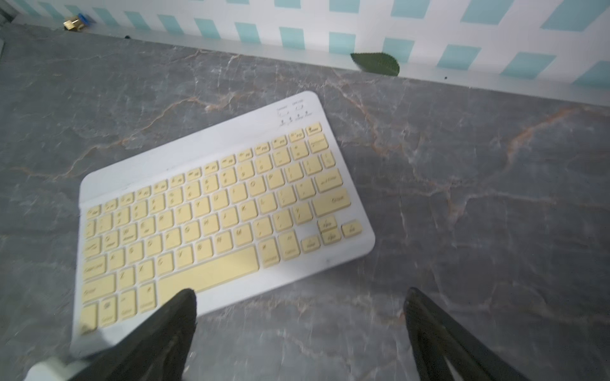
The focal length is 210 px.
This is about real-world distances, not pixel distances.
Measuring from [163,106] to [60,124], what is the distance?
0.131m

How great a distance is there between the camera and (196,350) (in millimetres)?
157

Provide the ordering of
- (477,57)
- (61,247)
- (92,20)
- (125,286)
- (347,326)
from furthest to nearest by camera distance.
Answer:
(92,20) > (477,57) > (61,247) > (125,286) > (347,326)

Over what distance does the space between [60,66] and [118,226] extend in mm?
256

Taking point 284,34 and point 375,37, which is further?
point 284,34

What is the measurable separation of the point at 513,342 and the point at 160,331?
7.82 inches

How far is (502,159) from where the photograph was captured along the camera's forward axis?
6.77 inches

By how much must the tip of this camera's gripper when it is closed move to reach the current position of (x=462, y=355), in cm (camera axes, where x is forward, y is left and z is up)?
(-3.3, -4.7, 0.4)

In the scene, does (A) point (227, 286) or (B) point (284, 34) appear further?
(B) point (284, 34)

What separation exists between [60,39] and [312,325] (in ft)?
1.581

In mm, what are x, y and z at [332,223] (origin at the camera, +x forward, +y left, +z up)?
(172, -26, -29)

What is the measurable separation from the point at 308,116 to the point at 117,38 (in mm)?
295

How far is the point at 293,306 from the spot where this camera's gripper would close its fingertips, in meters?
0.071

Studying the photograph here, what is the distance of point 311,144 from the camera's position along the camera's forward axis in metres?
0.198

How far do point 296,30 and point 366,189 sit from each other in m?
0.197

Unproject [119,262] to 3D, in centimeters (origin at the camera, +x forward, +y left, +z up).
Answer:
(18.6, 15.7, -6.3)

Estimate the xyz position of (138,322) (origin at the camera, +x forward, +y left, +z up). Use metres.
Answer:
(0.168, 0.128, -0.101)

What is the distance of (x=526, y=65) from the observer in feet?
0.698

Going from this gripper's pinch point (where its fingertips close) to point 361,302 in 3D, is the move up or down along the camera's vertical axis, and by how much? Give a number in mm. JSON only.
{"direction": "down", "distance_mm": 28}

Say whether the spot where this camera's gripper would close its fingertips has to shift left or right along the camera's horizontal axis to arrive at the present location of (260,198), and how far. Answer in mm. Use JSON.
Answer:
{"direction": "left", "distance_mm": 35}

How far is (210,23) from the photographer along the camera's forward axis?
10.98 inches

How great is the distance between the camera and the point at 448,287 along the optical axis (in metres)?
0.149

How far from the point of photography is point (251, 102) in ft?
0.736

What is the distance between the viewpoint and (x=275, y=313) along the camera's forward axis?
15.8cm

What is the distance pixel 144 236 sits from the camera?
0.629 feet

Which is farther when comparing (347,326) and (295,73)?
(295,73)

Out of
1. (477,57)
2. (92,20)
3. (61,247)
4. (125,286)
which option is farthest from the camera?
(92,20)
